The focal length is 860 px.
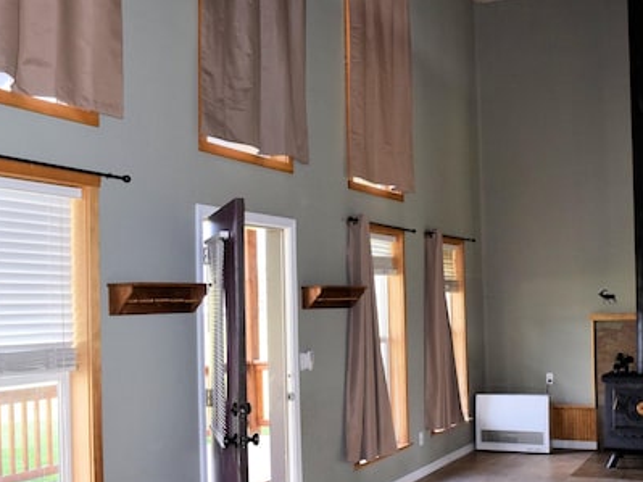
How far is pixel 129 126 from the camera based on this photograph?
4.52m

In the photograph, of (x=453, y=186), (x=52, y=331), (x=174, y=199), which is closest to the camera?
(x=52, y=331)

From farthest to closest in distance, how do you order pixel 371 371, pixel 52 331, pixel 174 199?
1. pixel 371 371
2. pixel 174 199
3. pixel 52 331

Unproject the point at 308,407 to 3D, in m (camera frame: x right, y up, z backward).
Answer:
(-0.09, -1.16, -5.96)

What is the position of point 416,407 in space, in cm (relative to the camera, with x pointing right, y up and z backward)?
(86, -149, -765)

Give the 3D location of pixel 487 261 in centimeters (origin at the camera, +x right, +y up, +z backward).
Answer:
(187, -24, -959)

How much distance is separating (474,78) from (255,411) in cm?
442

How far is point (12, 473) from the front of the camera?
384cm

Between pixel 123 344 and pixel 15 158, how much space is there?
3.59 feet

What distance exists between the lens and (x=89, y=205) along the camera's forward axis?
4222mm

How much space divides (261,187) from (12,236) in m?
2.01

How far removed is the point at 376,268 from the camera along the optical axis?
23.6ft

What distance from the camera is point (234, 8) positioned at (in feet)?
17.4

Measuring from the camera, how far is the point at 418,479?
7534 mm

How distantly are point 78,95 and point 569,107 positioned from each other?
6.49 metres

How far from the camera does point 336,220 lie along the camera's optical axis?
21.2 feet

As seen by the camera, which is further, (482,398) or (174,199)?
(482,398)

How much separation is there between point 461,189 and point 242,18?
4.26 meters

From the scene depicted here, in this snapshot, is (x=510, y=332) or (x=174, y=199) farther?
(x=510, y=332)

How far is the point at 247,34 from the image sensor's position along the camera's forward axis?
212 inches

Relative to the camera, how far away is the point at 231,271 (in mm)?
4382

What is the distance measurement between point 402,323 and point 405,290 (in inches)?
11.3

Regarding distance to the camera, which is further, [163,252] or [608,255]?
[608,255]
